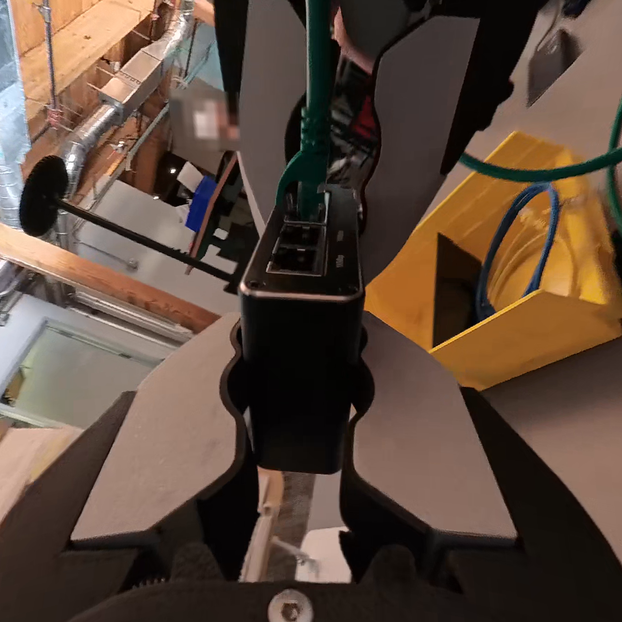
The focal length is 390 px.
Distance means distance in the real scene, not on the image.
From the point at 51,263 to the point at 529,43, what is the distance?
3.162m

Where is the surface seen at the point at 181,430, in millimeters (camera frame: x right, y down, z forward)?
(-27, 26, 79)

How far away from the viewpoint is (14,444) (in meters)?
0.543

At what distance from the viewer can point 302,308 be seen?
87mm

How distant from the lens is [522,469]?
0.072m

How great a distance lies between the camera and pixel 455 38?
0.394 ft

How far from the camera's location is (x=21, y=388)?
3742 millimetres

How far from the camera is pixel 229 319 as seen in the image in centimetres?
12.0

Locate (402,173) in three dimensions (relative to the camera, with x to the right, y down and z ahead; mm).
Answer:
(31, -45, 137)

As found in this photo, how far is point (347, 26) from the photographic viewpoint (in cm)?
15.1

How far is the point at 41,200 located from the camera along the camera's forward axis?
74.44 inches

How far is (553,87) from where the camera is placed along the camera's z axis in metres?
0.574

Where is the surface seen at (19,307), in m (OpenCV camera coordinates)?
(-2.910, -0.003, 3.847)
